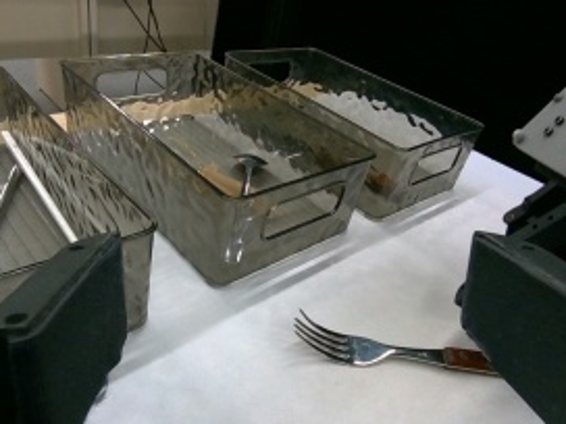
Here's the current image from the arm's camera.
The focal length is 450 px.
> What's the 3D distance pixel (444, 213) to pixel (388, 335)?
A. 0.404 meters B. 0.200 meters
B
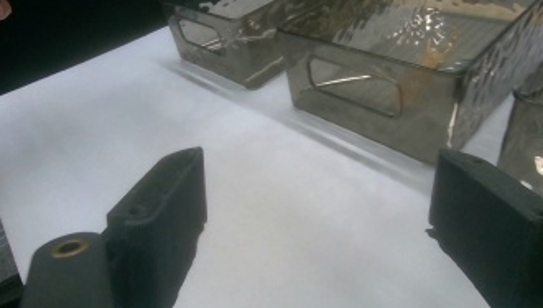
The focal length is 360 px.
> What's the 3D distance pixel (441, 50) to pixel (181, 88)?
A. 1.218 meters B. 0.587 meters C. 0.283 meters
C
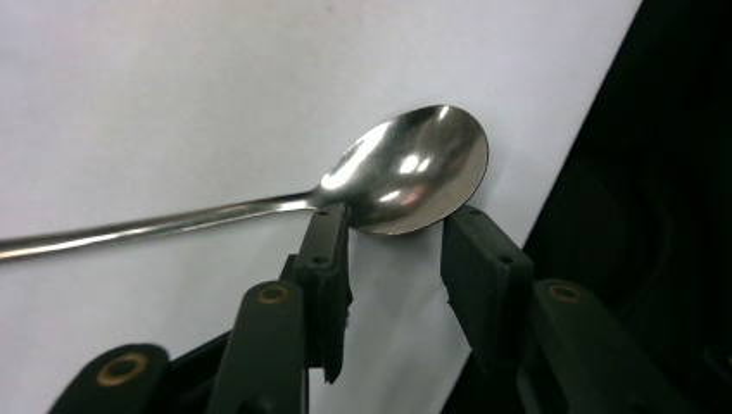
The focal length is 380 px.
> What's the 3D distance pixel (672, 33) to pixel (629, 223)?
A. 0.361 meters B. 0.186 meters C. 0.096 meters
C
